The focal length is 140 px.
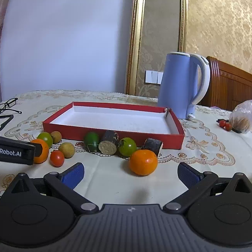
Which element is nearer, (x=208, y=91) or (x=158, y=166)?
(x=158, y=166)

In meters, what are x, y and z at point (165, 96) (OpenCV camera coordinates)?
(0.138, -0.103, 0.488)

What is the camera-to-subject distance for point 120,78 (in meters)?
1.06

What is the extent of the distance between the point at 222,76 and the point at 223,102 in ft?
0.70

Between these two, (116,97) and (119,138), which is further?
(116,97)

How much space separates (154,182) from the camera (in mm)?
203

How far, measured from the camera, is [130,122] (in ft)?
1.33

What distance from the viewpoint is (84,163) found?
233mm

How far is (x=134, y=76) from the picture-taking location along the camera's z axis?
959mm

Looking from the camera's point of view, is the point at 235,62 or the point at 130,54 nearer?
the point at 130,54

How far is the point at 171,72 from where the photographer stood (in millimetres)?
451

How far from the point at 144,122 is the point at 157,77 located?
0.68 meters

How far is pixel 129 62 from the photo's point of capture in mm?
924

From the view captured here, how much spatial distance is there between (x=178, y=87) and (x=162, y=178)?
341 mm

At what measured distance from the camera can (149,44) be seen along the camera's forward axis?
2.933 feet

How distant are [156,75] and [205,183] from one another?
3.269 ft

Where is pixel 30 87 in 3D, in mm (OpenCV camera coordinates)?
(-820, -332, 1023)
